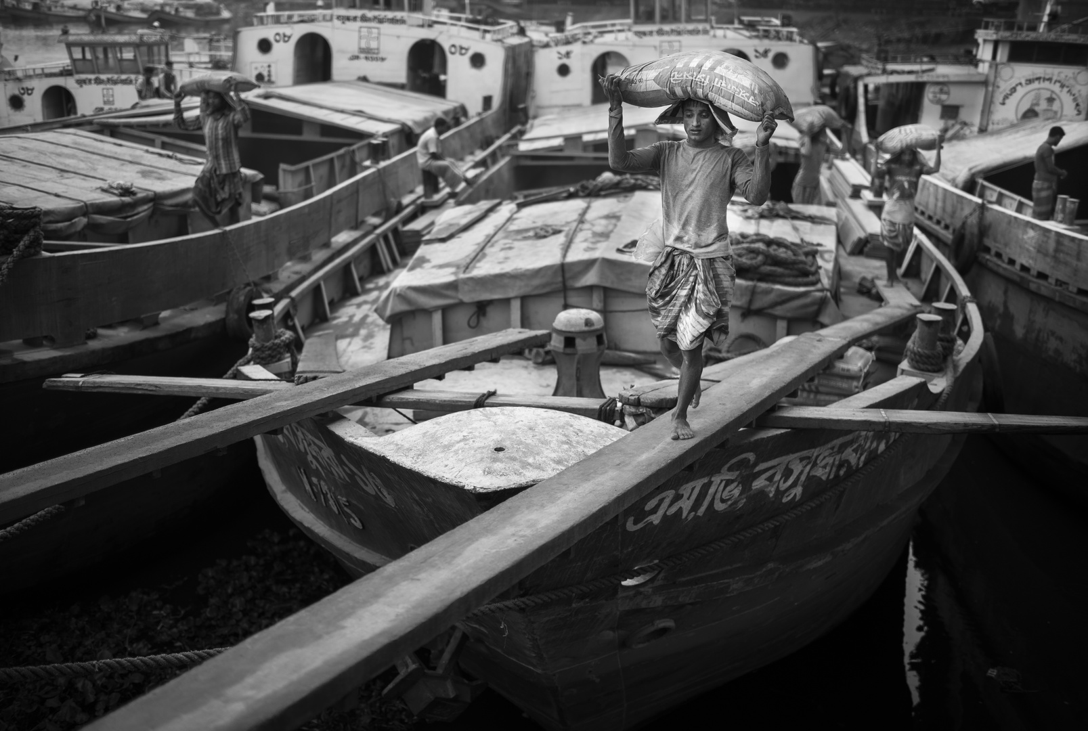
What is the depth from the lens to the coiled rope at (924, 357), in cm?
602.3
